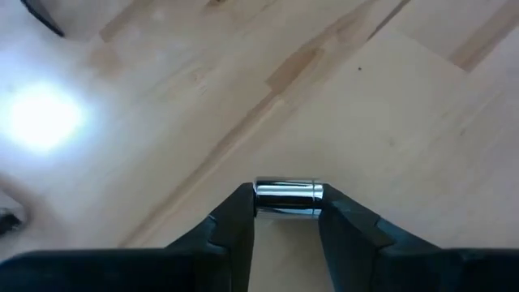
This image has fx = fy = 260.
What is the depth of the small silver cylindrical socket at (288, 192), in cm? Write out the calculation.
Physical span ≈ 1.5 cm
Endpoints: (288, 178), (288, 218)
Span in the image = 218 − 178 = 40 px
Depth = focal length × physical span ÷ span in the image = 260 × 1.5 ÷ 40 = 9.8 cm
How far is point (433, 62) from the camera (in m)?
0.117
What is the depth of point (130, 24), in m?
0.159
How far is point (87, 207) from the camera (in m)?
0.130
